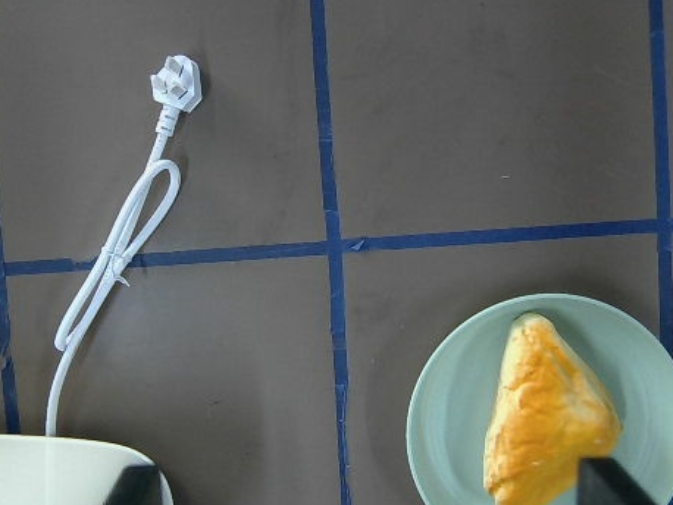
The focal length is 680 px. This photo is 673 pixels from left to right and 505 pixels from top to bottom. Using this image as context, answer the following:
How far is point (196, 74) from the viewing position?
0.467m

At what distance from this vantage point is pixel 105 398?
1.640ft

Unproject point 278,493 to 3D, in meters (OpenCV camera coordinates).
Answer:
(-0.043, 0.178, 0.510)

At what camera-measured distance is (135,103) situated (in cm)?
47.8

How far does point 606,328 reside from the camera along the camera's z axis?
482 mm

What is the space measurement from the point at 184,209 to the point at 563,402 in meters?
0.290

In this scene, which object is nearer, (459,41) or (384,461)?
(459,41)

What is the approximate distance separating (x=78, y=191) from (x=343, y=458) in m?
0.273

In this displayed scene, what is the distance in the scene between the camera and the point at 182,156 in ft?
1.583

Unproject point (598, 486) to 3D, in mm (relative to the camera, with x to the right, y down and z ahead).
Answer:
(52, 46, 138)

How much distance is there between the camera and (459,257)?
494mm

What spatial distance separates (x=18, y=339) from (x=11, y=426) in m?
0.065

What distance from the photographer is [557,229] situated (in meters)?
0.493

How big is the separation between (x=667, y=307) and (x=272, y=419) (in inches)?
11.67

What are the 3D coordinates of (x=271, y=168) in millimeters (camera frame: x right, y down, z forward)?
(-47, -60, 484)

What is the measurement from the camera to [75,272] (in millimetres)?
491

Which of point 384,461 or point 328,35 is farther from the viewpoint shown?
point 384,461

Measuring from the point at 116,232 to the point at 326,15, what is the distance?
21.2 centimetres

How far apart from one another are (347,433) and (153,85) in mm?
284

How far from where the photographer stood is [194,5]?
0.471m
